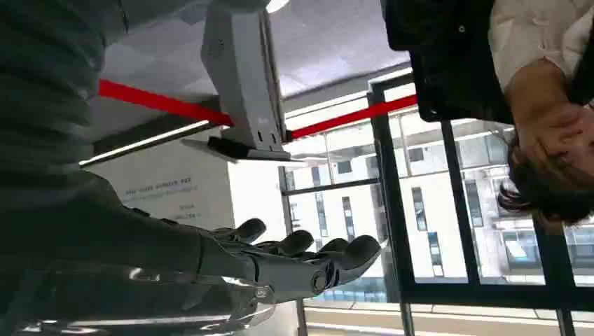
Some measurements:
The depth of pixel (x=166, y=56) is 234 centimeters.
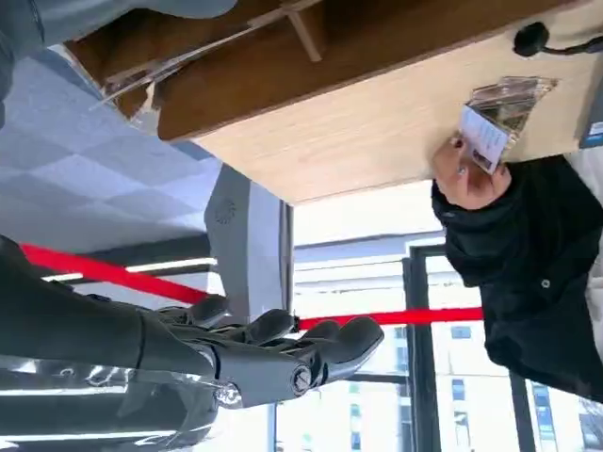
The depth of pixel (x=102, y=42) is 20 centimeters.
